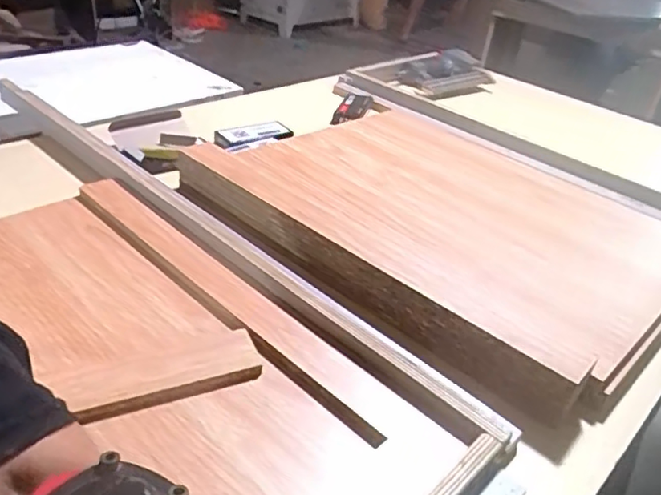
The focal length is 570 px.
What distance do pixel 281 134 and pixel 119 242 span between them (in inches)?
13.94

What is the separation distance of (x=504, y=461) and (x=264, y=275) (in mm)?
297

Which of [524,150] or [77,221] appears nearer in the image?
[77,221]

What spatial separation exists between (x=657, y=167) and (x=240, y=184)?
102.3cm

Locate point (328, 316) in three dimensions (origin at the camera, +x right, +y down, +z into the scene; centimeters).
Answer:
(-0.2, 6.8, 56.4)

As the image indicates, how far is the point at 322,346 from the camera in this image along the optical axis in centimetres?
54.8

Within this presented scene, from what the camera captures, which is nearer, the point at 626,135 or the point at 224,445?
the point at 224,445

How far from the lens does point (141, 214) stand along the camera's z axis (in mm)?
700

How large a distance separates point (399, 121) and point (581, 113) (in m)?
0.511

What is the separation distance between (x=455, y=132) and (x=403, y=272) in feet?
1.699

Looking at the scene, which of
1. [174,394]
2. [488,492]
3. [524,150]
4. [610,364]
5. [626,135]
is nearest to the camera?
[488,492]

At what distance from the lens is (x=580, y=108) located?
1.272 m

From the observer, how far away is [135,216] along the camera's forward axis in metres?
0.696

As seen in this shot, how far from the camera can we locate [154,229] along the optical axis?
68.0 cm

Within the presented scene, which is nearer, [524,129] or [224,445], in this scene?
[224,445]

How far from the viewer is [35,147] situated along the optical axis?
864mm

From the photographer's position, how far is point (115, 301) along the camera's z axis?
1.928 ft

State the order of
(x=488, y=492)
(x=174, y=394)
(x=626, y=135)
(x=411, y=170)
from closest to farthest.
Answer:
(x=488, y=492) < (x=174, y=394) < (x=411, y=170) < (x=626, y=135)

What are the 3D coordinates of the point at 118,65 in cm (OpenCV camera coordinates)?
(-47.9, -41.2, 129.7)

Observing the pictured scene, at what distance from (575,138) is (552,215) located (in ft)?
2.096

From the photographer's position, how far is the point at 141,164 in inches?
32.71

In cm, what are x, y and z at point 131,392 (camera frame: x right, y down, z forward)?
(-16.6, 12.2, 48.0)

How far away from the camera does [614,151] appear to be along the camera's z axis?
128.4cm
